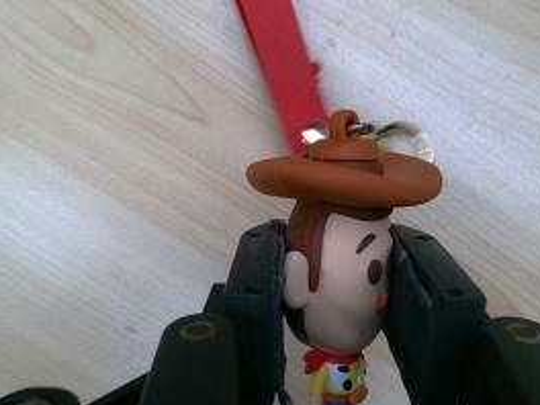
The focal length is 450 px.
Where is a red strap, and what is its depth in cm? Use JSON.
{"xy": [291, 70], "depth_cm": 15.3}
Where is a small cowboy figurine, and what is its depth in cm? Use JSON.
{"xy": [348, 183], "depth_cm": 8.9}
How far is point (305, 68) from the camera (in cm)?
15.3
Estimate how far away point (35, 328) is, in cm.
16.2
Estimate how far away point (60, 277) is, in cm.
16.2
